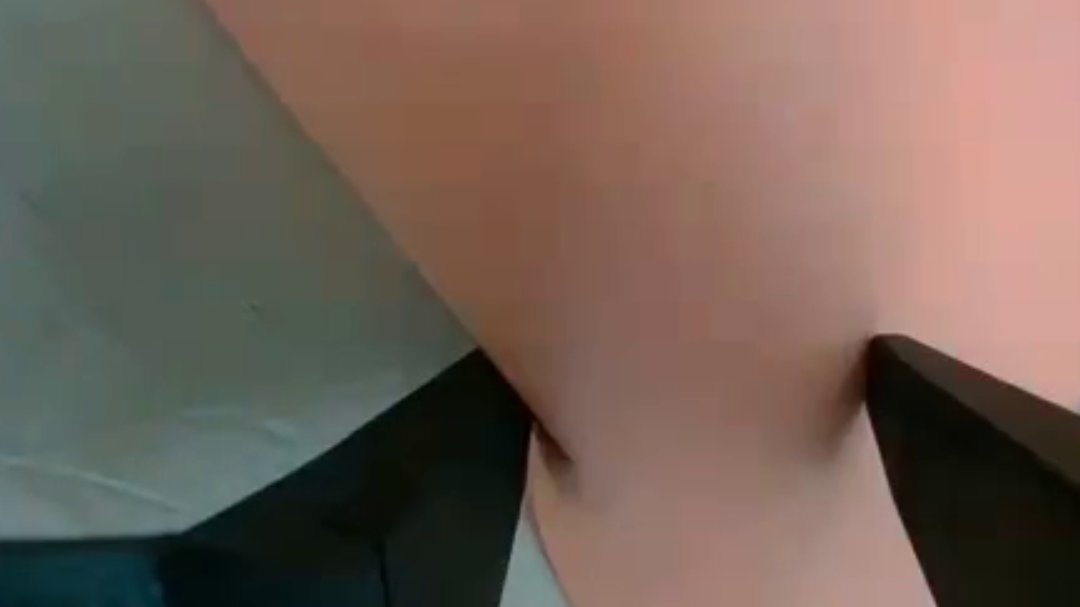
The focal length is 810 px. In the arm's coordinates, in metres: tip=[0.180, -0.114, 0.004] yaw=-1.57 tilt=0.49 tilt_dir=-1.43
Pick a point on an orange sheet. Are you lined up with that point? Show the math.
Orange sheet: pixel (775, 70)
Going straight down, the gripper lands at: (694, 355)
Error right in the image: about 0.010 m
Error up in the image: about 0.039 m
Image right, in the arm's axes = (cos(yaw), sin(yaw)) = (cos(-1.57), sin(-1.57)) = (0.001, -1.000)
Image up, in the arm's axes = (-sin(yaw), cos(yaw)) = (1.000, 0.001)
Move = error right * image right + error up * image up = 0.010 * (0.001, -1.000) + 0.039 * (1.000, 0.001) = (0.039, -0.010) m
Goal = tip + move = (0.180, -0.114) + (0.039, -0.010) = (0.219, -0.124) m
Distance to move = sqrt(0.039^2 + (-0.010)^2) = 0.040 m
Lined up (within 0.02 m)? 0.040 >= 0.02, so no
